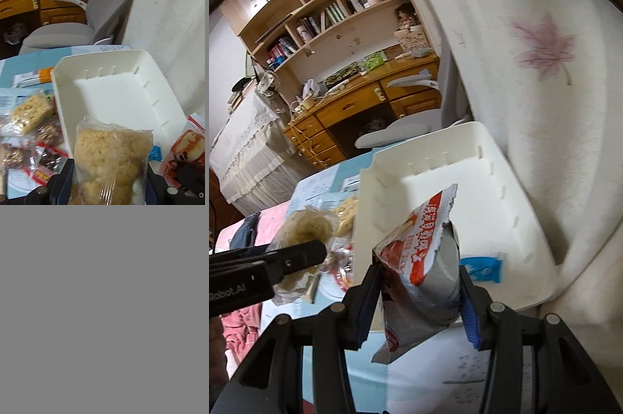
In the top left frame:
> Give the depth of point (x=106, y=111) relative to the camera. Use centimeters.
Somewhere near 35.6 cm.
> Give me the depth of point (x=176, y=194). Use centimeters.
The depth is 6.2 cm.
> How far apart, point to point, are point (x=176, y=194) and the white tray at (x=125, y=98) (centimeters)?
Somewhere around 32.7 cm.
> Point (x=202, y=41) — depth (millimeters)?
It's 208 mm away.
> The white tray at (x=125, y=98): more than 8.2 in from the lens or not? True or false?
true
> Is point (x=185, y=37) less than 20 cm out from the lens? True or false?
false
